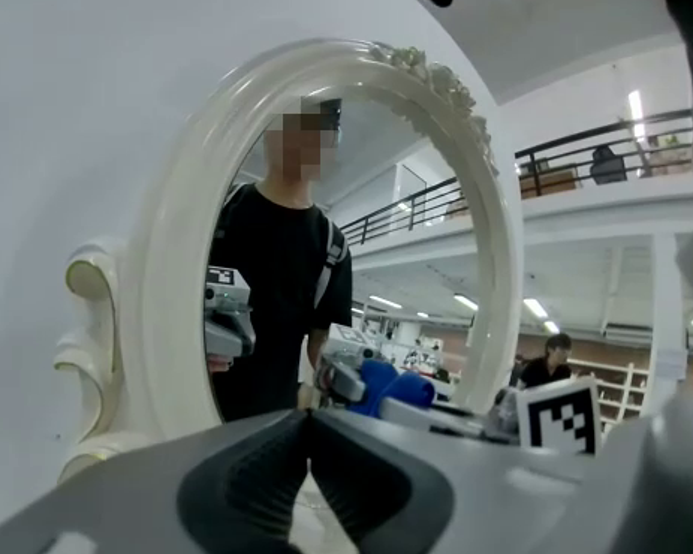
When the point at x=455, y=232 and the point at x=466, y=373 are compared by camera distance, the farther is the point at x=455, y=232.
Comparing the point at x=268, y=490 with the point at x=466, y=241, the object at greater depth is the point at x=466, y=241.
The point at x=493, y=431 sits 0.143 m from the camera.
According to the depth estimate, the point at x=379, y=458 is 0.059 m from the camera.
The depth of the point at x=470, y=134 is 0.334 m.
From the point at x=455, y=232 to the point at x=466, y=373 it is 2.886 m.
